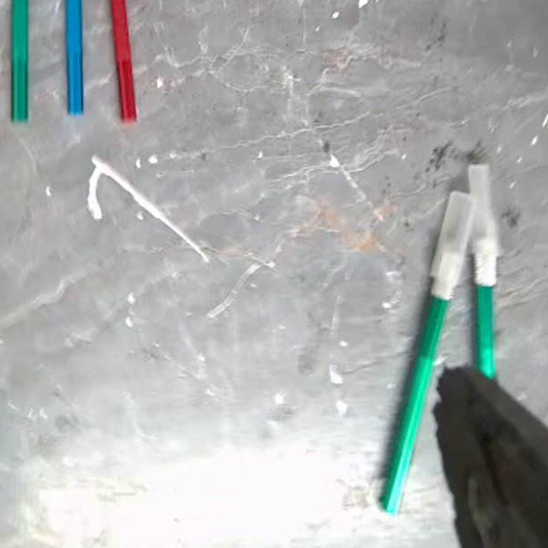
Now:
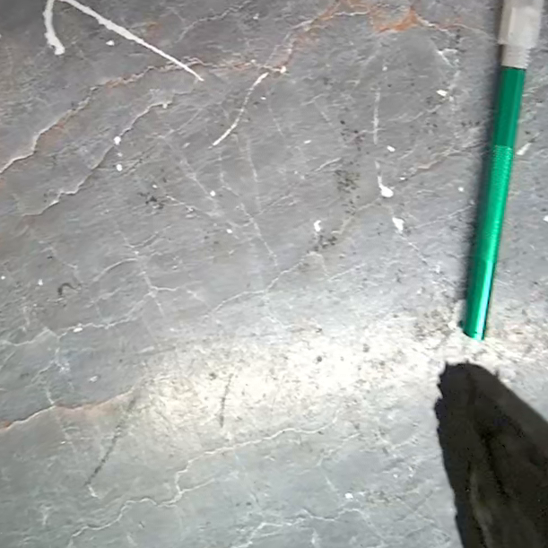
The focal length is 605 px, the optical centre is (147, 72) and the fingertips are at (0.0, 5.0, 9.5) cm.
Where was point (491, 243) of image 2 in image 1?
[409, 434]
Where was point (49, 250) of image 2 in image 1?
[57, 387]
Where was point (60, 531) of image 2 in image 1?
out of view
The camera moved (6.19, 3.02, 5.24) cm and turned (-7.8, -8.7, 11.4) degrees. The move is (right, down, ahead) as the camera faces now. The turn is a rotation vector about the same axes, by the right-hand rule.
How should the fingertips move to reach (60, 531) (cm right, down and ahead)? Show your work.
Same point in image 1: out of view, so can't triangulate
Depth by eye ~ 23.4 cm
Right of the camera ~ -3.4 cm
Down from the camera ~ 16.7 cm
Offset = (right, down, depth) - fingertips = (-3.4, 16.7, 23.4) - (0.0, 5.0, 9.5) = (-3.4, 11.7, 13.9) cm
Between the fingers? no
